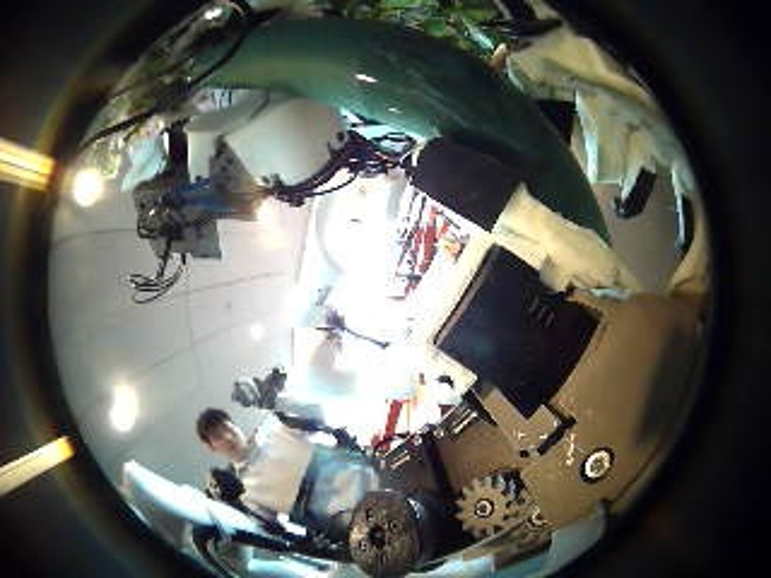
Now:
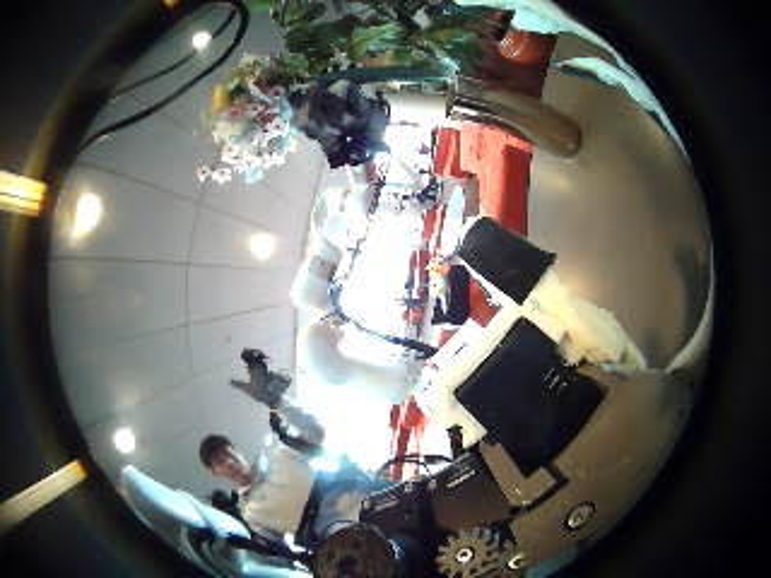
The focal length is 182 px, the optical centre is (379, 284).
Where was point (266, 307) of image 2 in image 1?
[267, 274]
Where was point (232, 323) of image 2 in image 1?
[233, 289]
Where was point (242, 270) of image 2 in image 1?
[244, 236]
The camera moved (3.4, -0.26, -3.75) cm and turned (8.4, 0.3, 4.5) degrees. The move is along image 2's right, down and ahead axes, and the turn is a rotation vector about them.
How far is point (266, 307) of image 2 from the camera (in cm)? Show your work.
In image 1: (267, 274)
Lens distortion: too large to triangulate
Depth by eye ≈ 237.0 cm
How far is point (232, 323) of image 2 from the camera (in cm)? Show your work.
In image 1: (233, 289)
Lens distortion: too large to triangulate
Depth by eye ≈ 174.9 cm
